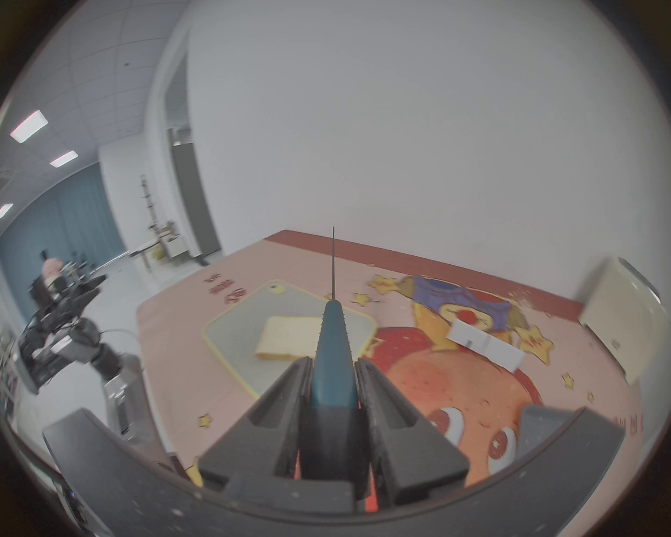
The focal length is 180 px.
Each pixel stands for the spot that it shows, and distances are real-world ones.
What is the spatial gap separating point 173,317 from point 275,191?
1.823 feet

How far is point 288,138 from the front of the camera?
514 millimetres

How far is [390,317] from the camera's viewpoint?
291 millimetres

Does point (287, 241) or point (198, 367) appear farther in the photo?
point (287, 241)

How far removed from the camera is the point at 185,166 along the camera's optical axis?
5.267 feet

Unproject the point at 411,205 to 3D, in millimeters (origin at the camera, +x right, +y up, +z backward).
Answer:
(189, 155, -412)

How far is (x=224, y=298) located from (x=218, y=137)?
0.91 m

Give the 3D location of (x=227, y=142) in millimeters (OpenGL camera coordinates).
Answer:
(-526, 614, -692)

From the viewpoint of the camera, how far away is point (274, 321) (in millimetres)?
280

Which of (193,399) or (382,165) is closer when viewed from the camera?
(193,399)

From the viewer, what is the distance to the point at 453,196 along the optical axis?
34.6 centimetres

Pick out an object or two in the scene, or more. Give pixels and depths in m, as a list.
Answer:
- knife [332,342]: 0.081 m
- bread [290,336]: 0.255 m

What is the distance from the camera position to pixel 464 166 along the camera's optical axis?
0.993 ft

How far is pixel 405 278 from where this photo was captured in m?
0.38

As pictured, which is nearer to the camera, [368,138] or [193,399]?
[193,399]

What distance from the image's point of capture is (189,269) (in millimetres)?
2039

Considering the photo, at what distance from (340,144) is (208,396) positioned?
1.963ft

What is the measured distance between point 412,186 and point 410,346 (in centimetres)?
35.2
